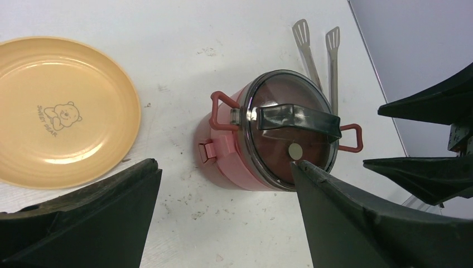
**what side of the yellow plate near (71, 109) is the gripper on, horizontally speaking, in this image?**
right

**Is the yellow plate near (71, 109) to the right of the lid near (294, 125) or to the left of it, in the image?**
left

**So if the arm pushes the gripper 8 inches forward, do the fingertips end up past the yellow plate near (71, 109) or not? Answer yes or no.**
Yes

